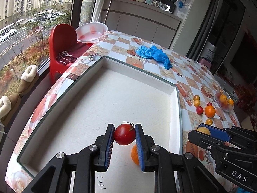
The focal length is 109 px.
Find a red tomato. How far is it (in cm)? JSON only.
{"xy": [124, 134], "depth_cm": 10.9}
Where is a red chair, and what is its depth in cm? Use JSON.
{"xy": [62, 43], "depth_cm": 68.8}
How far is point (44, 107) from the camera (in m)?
0.163
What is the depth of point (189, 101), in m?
0.296
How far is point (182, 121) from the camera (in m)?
0.233
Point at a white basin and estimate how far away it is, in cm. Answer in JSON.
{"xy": [92, 32], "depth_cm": 112.6}
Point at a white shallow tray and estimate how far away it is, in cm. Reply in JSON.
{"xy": [106, 91], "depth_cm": 23.2}
